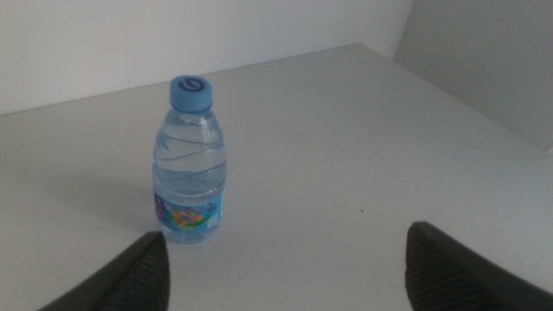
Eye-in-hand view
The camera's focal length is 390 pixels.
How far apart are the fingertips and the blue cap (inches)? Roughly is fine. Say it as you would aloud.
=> eight inches
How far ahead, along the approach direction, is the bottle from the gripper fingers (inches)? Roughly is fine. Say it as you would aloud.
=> eight inches
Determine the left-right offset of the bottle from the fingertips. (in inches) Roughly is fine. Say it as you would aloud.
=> left: three inches
